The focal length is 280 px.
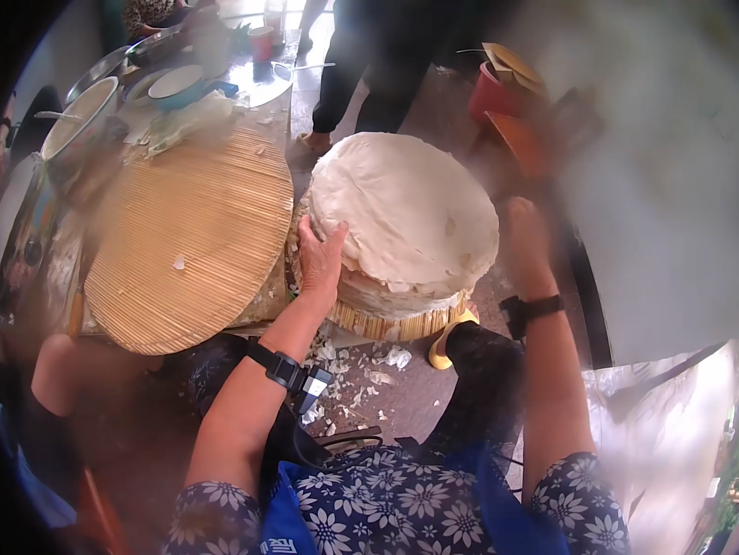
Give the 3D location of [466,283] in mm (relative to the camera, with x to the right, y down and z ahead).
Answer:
(164, 11, 461)

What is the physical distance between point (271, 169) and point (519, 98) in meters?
1.220

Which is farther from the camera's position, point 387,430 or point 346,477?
point 387,430

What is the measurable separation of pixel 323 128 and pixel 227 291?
0.827m

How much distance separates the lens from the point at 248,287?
359 mm

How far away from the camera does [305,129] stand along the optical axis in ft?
3.453

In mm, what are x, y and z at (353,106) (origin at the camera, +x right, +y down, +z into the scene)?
(-74, -615, 888)

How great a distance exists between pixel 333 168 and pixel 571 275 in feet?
3.812

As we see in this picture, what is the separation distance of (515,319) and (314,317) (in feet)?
0.982

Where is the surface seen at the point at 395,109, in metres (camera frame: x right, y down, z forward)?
(0.065, -0.491, 0.719)

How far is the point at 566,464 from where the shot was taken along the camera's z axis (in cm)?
18.2

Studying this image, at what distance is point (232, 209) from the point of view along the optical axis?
0.390 m

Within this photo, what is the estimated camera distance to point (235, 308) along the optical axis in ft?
1.142

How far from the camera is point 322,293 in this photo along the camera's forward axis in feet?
1.167

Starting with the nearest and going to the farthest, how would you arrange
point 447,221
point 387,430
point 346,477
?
1. point 346,477
2. point 447,221
3. point 387,430

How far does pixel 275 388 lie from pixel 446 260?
321 mm

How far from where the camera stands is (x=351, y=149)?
495 millimetres

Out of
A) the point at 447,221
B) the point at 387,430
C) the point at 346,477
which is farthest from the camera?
the point at 387,430

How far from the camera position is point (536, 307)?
36.1 centimetres

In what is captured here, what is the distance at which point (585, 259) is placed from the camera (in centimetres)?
101.0

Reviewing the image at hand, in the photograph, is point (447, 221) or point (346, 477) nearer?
point (346, 477)

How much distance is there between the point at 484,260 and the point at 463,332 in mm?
273
